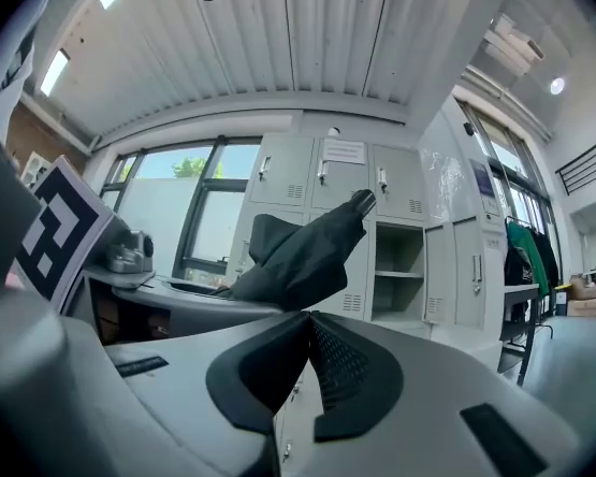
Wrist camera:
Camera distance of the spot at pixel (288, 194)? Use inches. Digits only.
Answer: 27.4
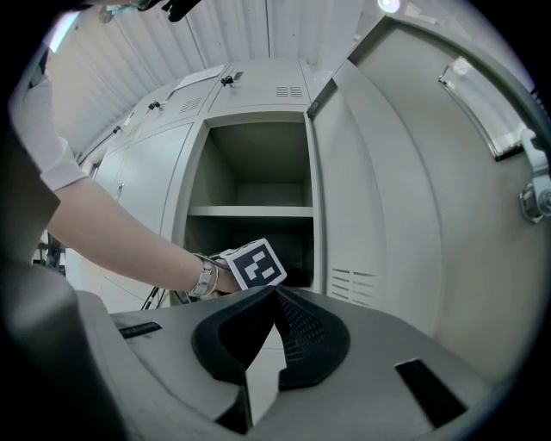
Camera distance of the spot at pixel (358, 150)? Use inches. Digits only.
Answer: 5.0
